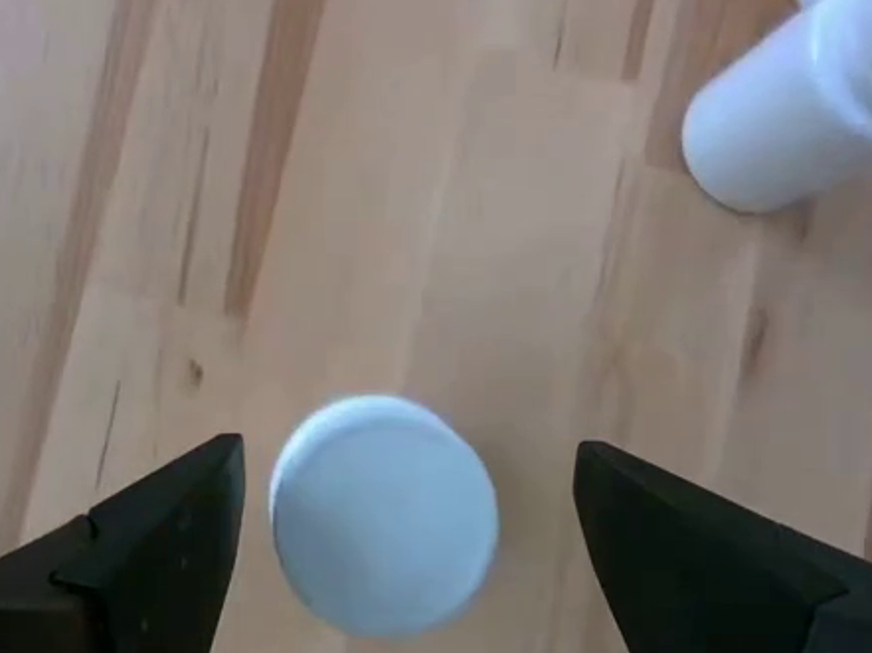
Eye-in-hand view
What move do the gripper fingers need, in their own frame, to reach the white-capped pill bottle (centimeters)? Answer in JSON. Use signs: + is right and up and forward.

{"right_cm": -0.7, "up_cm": -0.1, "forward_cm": -1.2}

